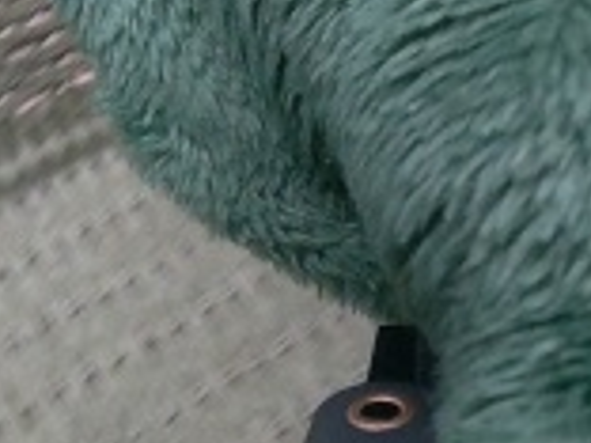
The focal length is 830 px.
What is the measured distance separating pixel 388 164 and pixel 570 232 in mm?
18

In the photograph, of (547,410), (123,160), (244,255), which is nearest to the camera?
(547,410)

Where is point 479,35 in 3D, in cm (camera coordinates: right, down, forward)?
(1.5, -1.5, 6.7)

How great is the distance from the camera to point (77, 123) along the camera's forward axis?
336 millimetres

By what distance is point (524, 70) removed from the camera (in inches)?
2.55

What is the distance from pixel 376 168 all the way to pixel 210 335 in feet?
0.706

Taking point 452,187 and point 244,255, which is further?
point 244,255

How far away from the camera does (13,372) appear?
11.33 inches

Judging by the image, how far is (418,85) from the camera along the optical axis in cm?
7.0

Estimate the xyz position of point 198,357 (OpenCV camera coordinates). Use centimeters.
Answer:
(-2.9, 4.4, 27.8)

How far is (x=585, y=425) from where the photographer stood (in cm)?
5.9

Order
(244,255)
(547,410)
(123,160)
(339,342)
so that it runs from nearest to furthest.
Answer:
(547,410), (339,342), (244,255), (123,160)

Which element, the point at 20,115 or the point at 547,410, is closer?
the point at 547,410

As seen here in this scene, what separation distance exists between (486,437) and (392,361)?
0.116 ft

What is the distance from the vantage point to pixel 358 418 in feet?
0.277

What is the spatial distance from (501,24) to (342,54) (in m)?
0.015

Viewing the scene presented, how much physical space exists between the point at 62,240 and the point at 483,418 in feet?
0.862

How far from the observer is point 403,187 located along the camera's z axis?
7.0 cm

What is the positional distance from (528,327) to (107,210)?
264 mm

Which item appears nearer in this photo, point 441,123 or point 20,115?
point 441,123

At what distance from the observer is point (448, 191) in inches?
2.66

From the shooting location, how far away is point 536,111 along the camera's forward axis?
0.209 feet

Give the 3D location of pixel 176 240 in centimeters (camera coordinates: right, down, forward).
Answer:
(-3.9, 0.7, 30.1)
